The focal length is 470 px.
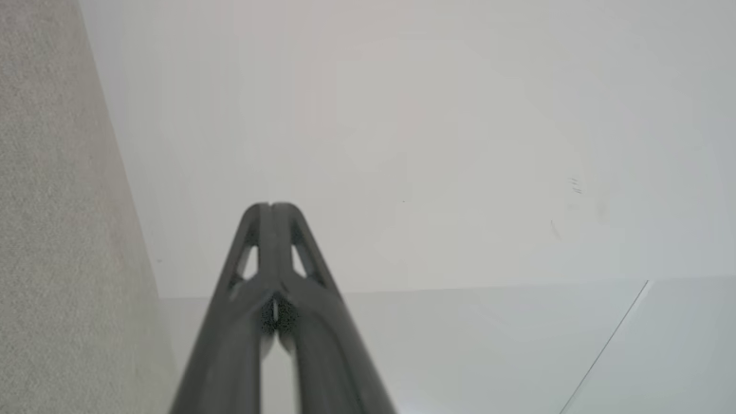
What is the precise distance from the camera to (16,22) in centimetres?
21.9

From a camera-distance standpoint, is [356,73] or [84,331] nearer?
[84,331]

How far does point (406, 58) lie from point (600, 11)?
193 millimetres

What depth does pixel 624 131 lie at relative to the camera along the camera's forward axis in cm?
59.3

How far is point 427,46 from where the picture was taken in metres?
0.49

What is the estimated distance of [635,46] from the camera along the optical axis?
1.710 feet

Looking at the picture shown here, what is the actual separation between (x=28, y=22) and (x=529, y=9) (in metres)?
0.44

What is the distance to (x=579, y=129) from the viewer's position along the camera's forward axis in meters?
0.58

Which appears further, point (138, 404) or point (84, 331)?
point (138, 404)

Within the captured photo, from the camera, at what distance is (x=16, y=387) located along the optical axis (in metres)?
0.23

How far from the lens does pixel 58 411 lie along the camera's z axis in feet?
0.90

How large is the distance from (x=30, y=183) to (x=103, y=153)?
0.13m

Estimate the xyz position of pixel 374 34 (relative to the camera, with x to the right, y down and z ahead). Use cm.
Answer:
(0.7, -17.7, 47.4)

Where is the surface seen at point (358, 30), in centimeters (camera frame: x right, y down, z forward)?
(-0.9, -18.1, 47.1)

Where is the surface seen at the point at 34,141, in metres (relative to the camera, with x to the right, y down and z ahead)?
(-0.193, -0.036, 0.238)

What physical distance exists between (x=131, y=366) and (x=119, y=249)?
117 mm

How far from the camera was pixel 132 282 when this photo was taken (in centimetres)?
43.5

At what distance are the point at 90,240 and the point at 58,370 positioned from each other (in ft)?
0.30

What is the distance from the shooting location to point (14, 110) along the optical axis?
217 mm

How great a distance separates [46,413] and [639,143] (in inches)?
25.41
